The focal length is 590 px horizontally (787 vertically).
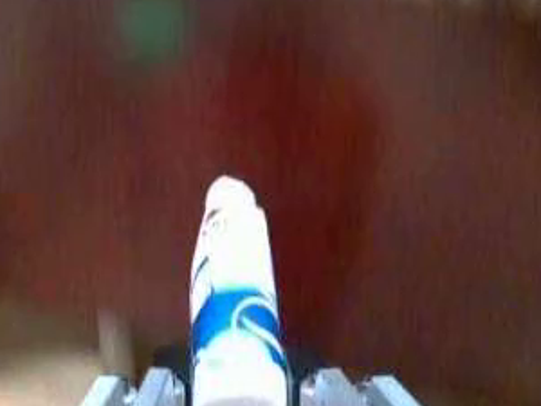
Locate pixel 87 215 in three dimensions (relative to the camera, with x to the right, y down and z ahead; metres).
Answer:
(-0.184, 0.010, 0.569)

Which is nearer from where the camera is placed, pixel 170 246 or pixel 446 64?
pixel 446 64

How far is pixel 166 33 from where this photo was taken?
0.443m

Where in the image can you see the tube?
(229, 309)

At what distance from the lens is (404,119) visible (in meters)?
0.475

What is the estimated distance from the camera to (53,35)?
1.492 feet

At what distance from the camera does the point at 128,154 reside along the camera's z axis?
0.522 metres

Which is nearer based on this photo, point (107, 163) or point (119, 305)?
point (107, 163)

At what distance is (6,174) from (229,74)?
24.8 cm

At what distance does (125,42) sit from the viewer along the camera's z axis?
0.452 m

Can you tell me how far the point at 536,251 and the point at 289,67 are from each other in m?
0.262

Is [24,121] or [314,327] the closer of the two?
[24,121]

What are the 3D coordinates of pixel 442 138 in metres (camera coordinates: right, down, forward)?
(0.136, -0.039, 0.485)

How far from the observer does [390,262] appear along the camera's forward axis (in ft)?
1.854

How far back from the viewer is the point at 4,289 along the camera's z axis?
2.110 ft

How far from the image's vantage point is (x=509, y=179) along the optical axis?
50.4 cm

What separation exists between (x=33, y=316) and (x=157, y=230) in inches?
15.98

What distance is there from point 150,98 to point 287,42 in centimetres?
12.5
